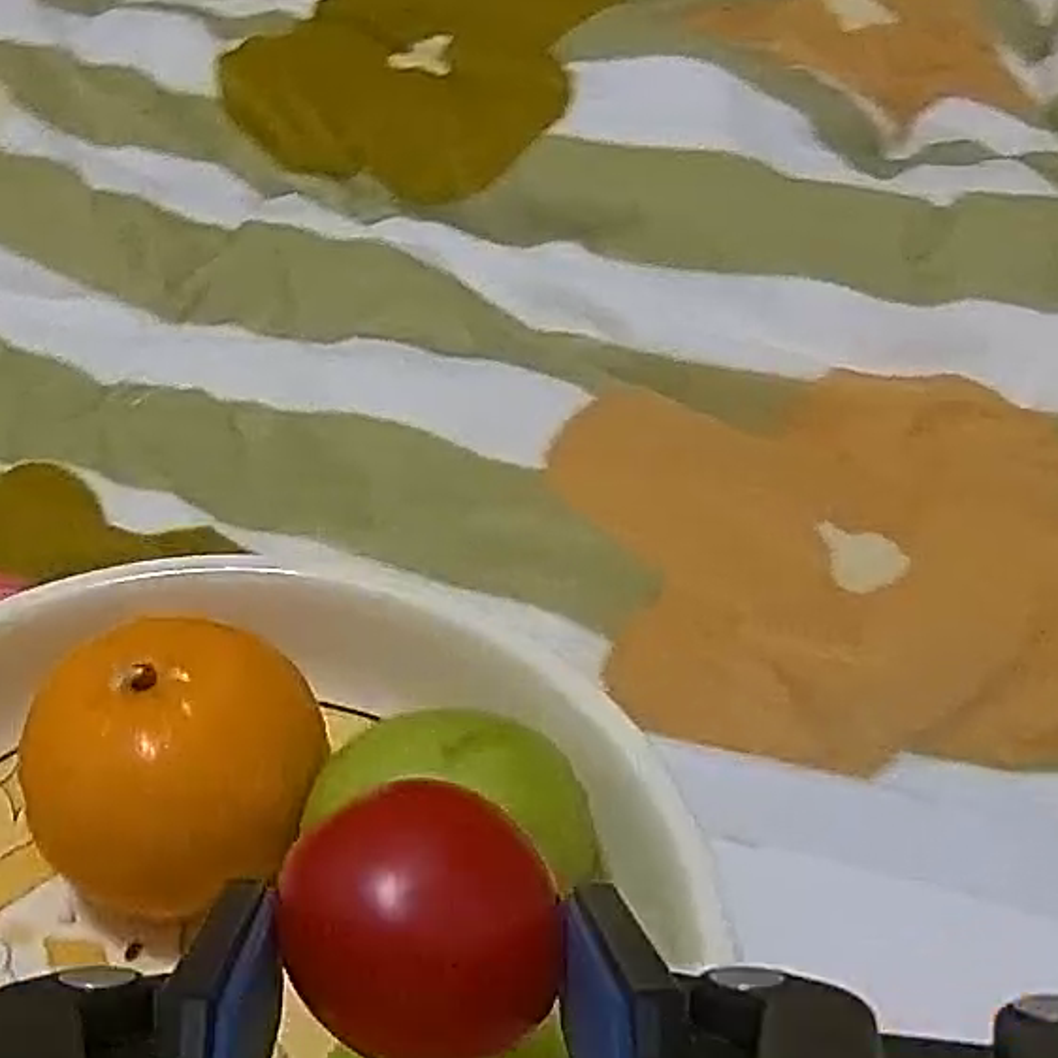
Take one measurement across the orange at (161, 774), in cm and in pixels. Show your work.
Actual size ≈ 6.1 cm
Edge pixels: (111, 913), (217, 621)
Size in pixels = √((217 - 111)² + (913 - 621)²) = 311 px
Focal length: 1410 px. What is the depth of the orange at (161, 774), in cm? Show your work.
Depth = focal length × actual size / size in pixels = 1410 × 6.1 / 311 = 27.7 cm
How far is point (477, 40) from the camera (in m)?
0.851
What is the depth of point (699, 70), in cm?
75.8
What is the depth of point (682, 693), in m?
0.546
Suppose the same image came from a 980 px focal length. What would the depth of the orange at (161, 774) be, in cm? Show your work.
Depth = focal length × actual size / size in pixels = 980 × 6.1 / 311 = 19.2 cm
